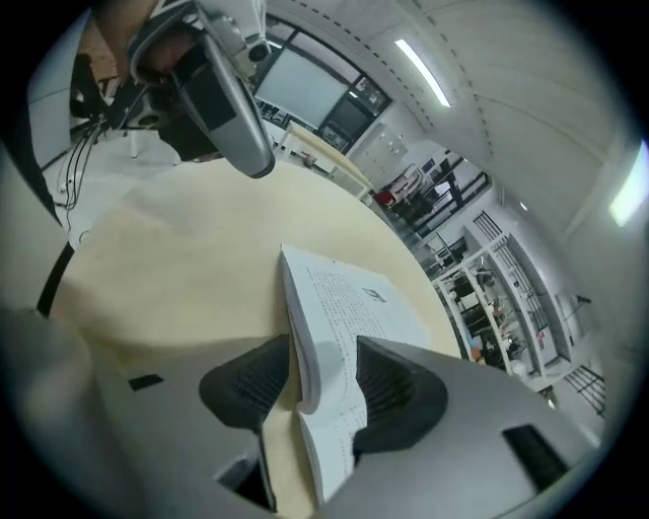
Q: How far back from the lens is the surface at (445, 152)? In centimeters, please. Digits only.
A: 333.1
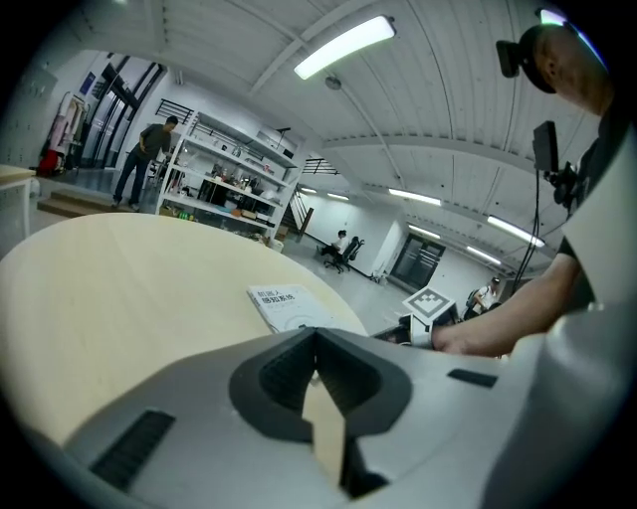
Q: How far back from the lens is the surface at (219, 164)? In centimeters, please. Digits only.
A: 220.4
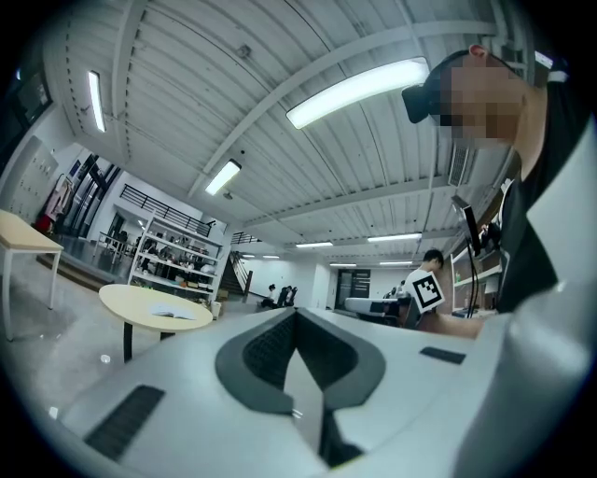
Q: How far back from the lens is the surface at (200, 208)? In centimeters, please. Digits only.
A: 349.9
